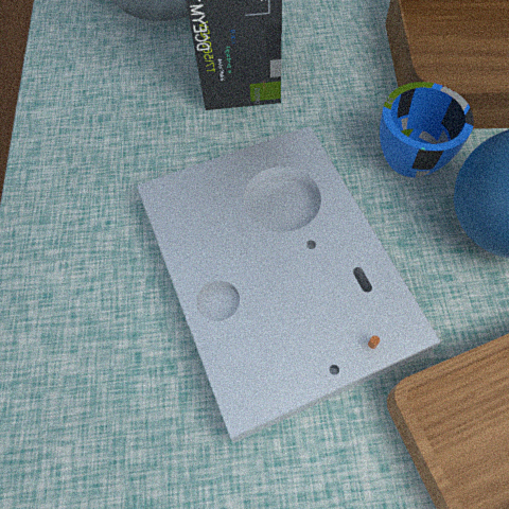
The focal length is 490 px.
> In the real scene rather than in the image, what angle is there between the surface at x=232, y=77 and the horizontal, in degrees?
90 deg.
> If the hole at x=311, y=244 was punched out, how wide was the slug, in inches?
0.2 inches.
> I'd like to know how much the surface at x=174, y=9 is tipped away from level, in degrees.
66 deg.
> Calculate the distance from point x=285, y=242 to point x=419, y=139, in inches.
4.4 inches.
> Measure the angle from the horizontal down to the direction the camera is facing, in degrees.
63 deg.
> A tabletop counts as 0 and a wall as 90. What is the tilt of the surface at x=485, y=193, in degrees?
63 deg.
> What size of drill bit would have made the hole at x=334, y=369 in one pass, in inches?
0.2 inches.
